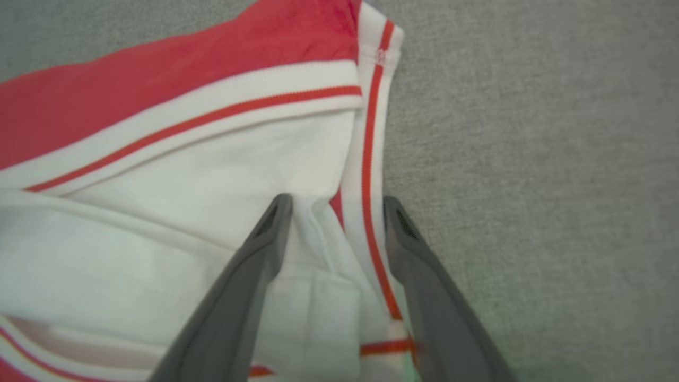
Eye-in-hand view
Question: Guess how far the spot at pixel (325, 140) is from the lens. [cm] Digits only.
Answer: 10

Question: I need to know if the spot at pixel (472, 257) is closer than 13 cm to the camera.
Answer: yes

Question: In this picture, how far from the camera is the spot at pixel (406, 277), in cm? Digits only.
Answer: 8

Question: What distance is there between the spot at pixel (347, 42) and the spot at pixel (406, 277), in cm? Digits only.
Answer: 8

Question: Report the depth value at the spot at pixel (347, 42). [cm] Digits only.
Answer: 9

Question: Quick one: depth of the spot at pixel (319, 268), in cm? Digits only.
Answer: 9

